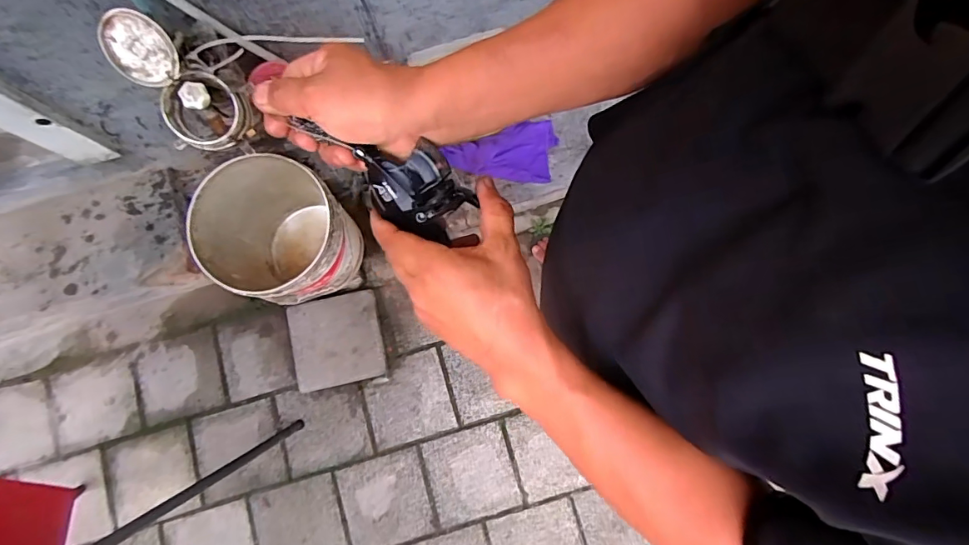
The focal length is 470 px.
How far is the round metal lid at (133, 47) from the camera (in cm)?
75.2
